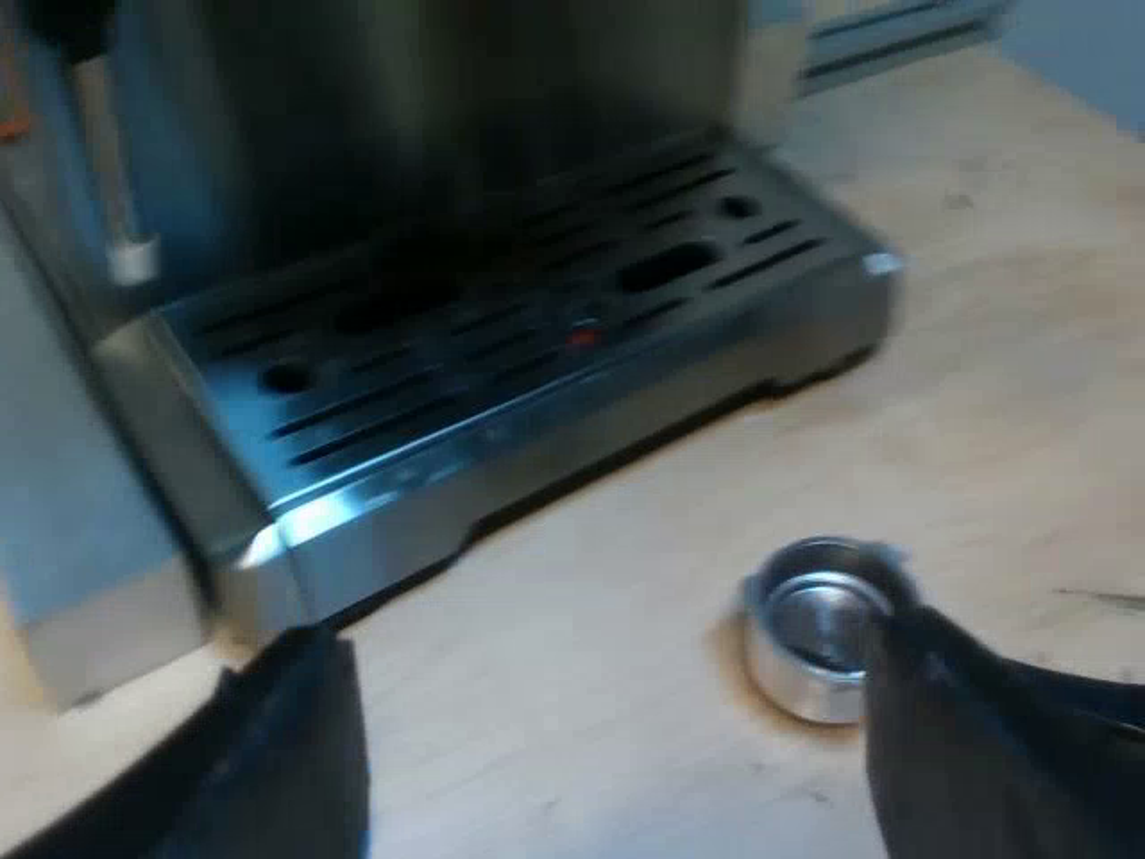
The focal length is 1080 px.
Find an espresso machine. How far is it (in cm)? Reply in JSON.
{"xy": [383, 269], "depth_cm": 45.2}
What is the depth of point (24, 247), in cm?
44.8
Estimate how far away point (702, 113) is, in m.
0.543
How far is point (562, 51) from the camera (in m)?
0.465
